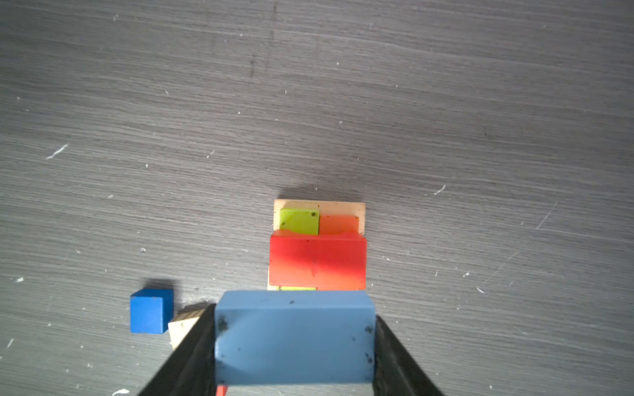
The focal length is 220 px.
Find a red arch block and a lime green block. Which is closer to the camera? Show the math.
Red arch block: pixel (322, 261), depth ≈ 13.7 cm
Lime green block: pixel (300, 220), depth ≈ 16.4 cm
Compare the depths: 13.7 < 16.4
Closer: red arch block
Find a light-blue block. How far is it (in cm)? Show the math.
Pixel: (289, 337)
Opposite edges: (216, 338), (374, 337)
Size in pixels = √((374 − 216)² + (338 − 337)²) = 158 px
Real size ≈ 5.4 cm
Depth = focal length × real size ÷ size in pixels = 220 × 5.4 ÷ 158 = 7.5 cm
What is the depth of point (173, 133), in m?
0.20
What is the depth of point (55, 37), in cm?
19.8
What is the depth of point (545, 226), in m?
0.19
